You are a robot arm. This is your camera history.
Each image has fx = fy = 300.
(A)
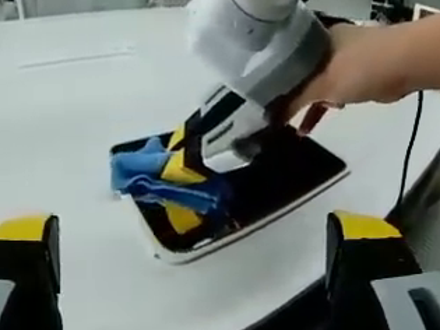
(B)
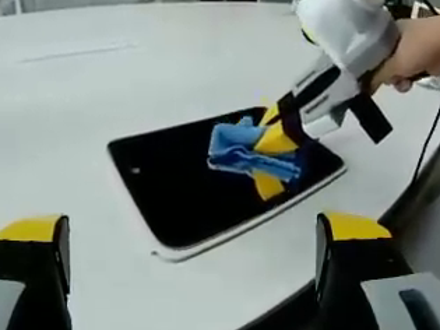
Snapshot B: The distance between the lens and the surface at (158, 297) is 19 centimeters.
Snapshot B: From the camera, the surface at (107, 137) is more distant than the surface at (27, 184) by 8 centimeters.
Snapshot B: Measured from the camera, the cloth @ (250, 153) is 31 centimeters away.
